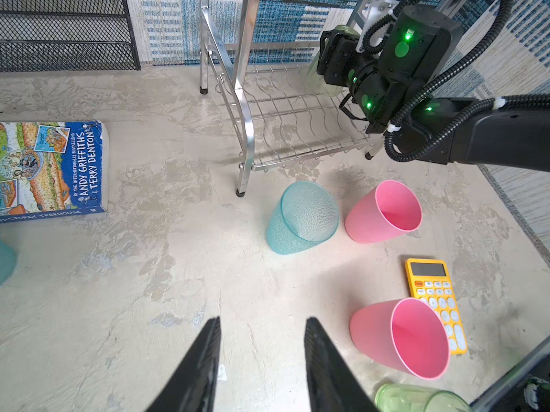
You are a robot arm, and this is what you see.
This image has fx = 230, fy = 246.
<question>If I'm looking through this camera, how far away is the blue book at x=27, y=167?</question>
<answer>293 mm</answer>
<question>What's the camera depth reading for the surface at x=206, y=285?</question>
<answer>331 mm</answer>
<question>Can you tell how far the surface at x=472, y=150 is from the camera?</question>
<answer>272 mm</answer>
